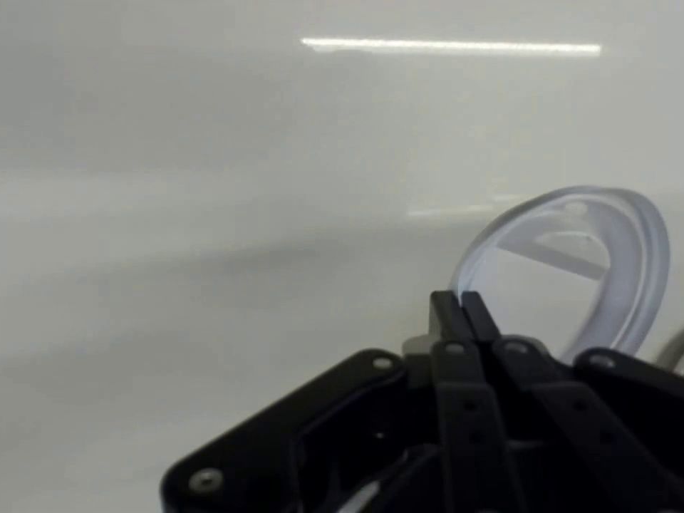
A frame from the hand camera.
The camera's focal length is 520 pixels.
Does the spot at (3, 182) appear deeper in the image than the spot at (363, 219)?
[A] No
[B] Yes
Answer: A
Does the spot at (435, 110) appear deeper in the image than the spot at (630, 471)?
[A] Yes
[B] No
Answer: A
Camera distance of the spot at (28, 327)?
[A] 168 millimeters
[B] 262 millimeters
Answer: B
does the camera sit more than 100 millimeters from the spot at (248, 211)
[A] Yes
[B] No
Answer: A
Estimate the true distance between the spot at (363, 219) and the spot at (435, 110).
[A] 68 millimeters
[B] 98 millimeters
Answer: A
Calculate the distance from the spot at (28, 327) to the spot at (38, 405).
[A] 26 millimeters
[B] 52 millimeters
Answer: B
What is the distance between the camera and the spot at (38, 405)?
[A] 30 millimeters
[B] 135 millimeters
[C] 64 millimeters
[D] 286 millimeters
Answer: D
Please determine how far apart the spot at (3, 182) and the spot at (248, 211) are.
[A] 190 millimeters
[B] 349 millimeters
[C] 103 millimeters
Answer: C
